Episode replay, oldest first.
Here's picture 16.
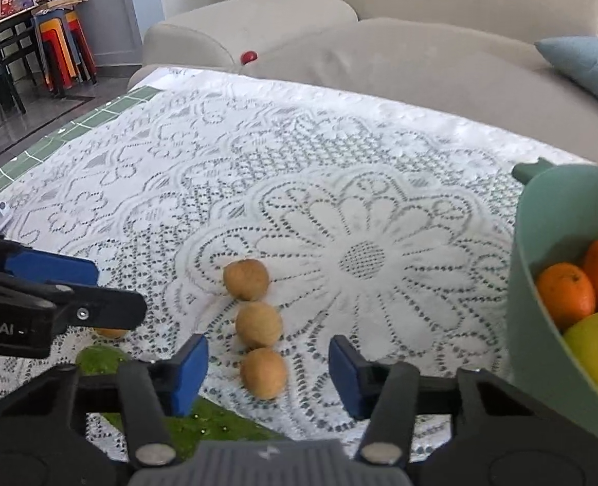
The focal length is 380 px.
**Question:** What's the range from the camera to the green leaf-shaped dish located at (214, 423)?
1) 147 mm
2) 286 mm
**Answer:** 1)

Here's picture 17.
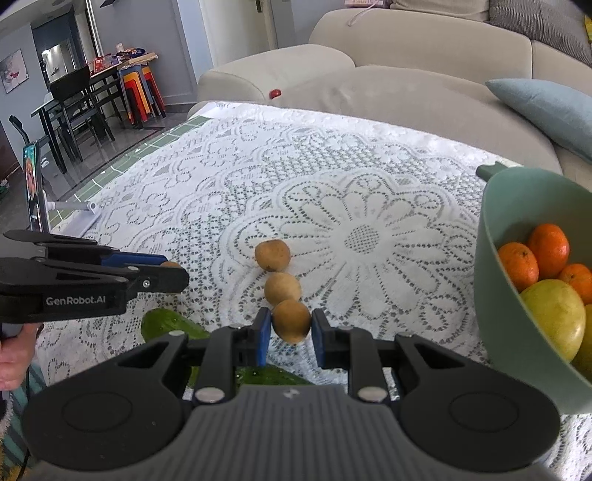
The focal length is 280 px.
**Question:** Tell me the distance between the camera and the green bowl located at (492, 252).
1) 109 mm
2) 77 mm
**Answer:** 1)

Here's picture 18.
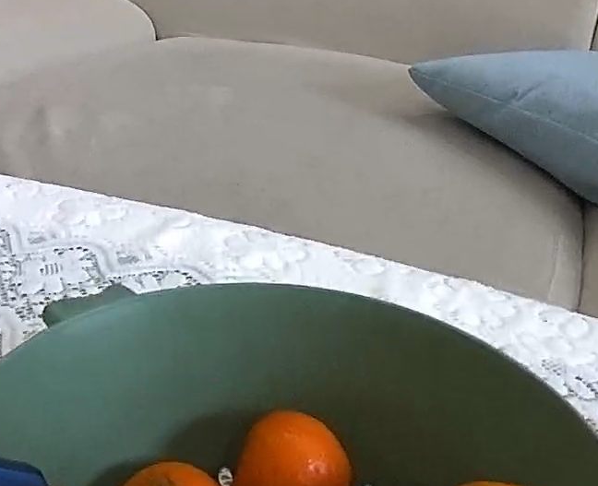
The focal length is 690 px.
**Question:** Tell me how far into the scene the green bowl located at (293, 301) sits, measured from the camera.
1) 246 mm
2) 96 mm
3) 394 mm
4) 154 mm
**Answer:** 1)

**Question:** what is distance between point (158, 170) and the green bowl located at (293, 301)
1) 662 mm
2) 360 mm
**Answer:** 2)

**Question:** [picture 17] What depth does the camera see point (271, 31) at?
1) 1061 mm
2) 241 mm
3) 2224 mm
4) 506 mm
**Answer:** 3)

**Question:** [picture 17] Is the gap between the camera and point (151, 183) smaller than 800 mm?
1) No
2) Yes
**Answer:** 2)

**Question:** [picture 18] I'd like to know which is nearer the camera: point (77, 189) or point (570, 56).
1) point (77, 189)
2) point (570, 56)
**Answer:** 1)

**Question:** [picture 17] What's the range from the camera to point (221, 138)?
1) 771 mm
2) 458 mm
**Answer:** 2)

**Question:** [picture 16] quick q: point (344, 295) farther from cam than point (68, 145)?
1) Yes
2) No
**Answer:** 2)

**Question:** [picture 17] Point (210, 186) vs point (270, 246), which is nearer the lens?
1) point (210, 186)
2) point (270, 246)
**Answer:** 2)

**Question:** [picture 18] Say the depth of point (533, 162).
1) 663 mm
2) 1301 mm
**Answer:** 1)

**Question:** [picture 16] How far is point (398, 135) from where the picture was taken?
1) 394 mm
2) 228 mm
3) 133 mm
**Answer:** 1)

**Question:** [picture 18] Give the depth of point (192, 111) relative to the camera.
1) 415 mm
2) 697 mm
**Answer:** 2)

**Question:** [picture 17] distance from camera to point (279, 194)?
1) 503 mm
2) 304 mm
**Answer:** 2)

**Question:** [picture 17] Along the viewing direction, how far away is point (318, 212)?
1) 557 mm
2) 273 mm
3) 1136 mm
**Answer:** 2)

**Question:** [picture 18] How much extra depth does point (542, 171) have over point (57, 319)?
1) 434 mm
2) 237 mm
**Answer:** 1)

